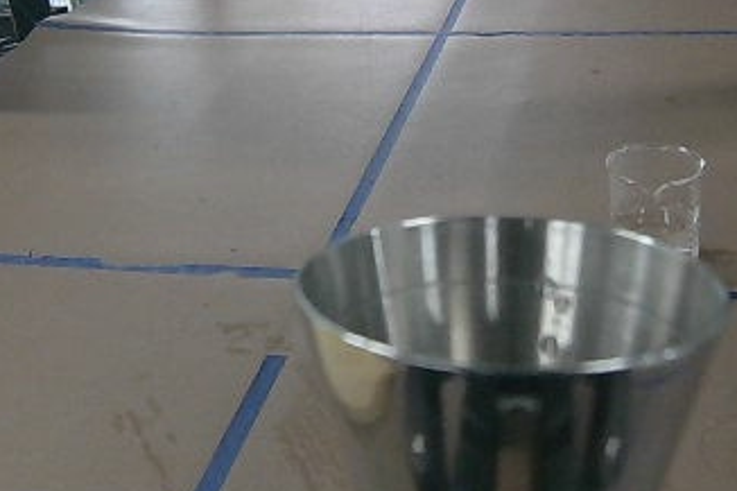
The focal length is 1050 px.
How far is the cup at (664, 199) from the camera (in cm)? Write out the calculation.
Real size ≈ 4.6 cm
Endpoints: (608, 195), (698, 202)
Size in the image = √((698 − 608)² + (202 − 195)²) = 90 px
Depth = focal length × real size ÷ size in the image = 1050 × 4.6 ÷ 90 = 53.7 cm
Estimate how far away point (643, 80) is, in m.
0.805
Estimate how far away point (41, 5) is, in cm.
112.5
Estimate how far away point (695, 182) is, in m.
0.527
